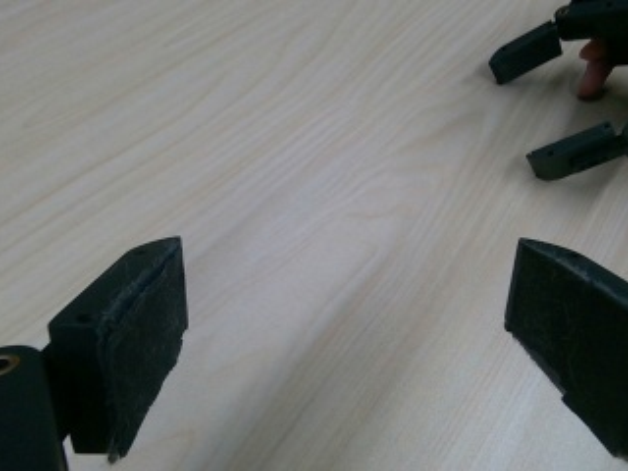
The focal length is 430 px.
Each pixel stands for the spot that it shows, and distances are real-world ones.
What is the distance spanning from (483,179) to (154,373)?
0.212 metres

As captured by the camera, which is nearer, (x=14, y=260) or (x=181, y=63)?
(x=14, y=260)

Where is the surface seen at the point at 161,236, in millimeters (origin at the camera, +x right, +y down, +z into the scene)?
(-73, 0, 204)

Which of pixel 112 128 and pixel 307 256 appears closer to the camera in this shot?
pixel 307 256

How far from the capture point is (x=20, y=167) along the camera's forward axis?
0.714ft

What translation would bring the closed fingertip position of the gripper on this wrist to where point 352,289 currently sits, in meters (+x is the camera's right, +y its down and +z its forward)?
(0.009, 0.017, 0.085)

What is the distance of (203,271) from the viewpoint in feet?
0.643

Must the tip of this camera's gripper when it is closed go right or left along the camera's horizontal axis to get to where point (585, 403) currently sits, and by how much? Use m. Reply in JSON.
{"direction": "right", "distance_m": 0.040}

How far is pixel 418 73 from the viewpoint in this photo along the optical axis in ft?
0.937

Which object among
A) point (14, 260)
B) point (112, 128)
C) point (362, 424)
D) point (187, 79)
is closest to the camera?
point (362, 424)

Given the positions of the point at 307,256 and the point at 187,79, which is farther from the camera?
the point at 187,79

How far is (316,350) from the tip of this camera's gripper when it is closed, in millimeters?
80

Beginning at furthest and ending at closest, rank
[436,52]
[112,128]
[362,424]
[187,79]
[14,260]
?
1. [436,52]
2. [187,79]
3. [112,128]
4. [14,260]
5. [362,424]

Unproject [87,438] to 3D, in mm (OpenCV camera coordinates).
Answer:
(-36, 32, 67)

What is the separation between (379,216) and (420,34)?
168mm

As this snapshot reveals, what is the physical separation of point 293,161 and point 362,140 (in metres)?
0.044

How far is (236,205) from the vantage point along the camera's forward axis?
217 millimetres

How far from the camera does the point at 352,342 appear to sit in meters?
0.185

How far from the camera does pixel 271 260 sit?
7.96 inches

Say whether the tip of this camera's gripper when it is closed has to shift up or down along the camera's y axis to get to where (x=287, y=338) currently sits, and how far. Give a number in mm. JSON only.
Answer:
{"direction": "down", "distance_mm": 37}

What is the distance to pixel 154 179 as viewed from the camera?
0.724 feet

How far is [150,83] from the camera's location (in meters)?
0.257

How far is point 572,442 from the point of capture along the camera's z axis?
172mm

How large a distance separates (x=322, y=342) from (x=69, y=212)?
0.451 ft

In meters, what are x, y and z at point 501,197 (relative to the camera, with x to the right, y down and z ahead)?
(0.103, -0.021, 0.235)

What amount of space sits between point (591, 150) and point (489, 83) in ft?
0.299

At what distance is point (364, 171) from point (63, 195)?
0.510ft
